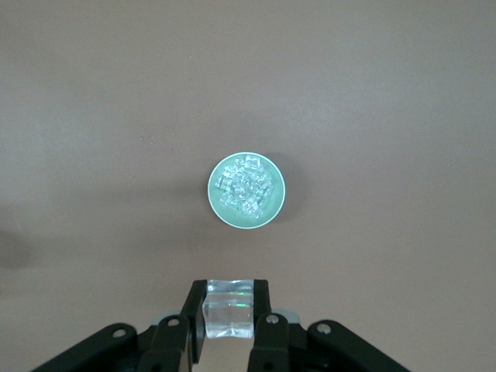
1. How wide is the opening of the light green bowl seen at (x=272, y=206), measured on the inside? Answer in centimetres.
12.6
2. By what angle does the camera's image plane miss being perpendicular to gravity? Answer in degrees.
9
